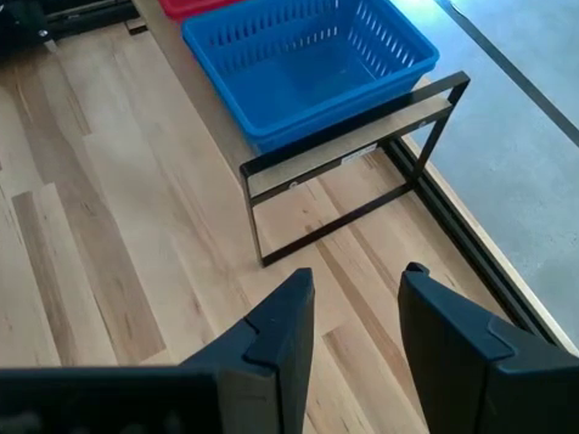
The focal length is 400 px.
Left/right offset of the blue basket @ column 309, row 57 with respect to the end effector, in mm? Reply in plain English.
To be in line with the blue basket @ column 309, row 57, the fingertips should slide 25 millimeters to the left.
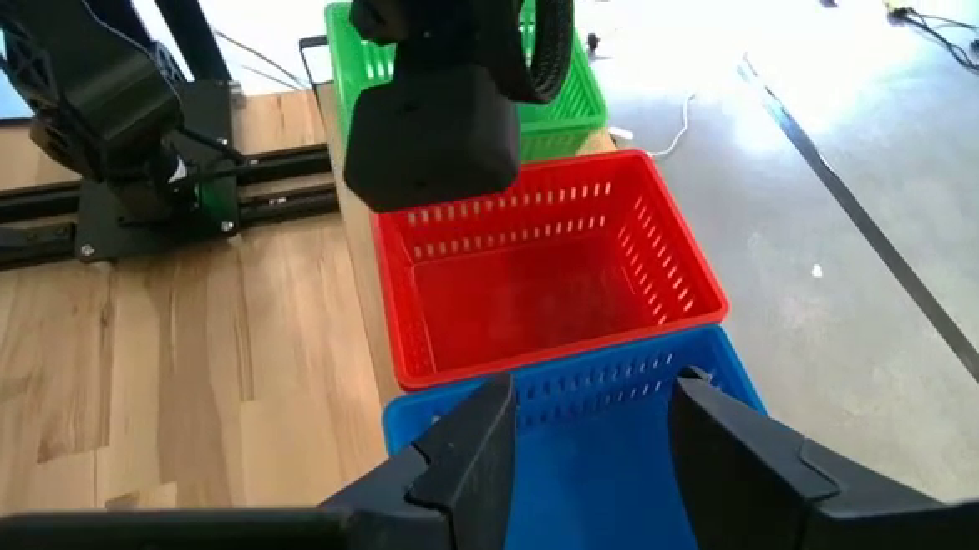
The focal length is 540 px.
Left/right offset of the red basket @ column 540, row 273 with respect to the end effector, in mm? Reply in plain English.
To be in line with the red basket @ column 540, row 273, the fingertips should slide 16 millimeters to the left.
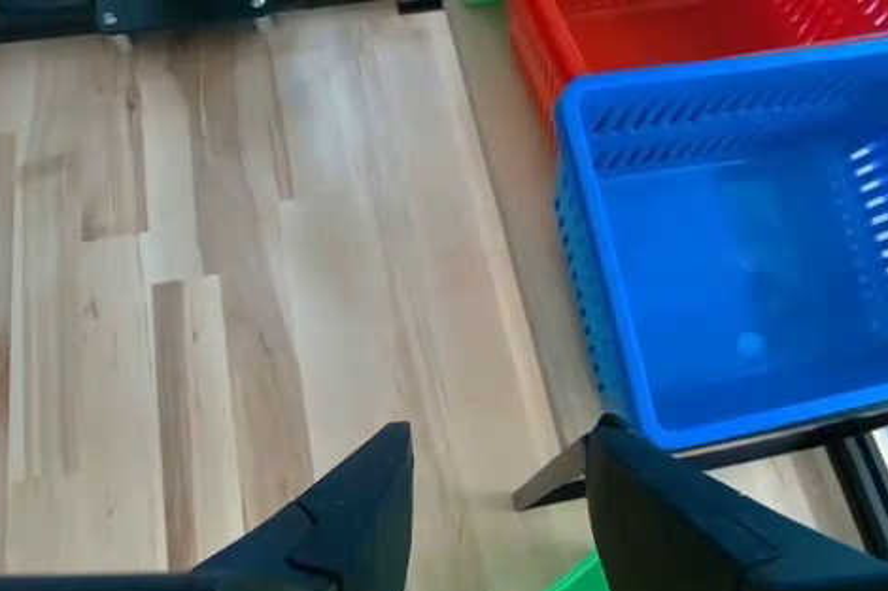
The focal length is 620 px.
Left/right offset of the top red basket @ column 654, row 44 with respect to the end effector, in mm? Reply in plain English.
To be in line with the top red basket @ column 654, row 44, the fingertips should slide 101 millimeters to the right.
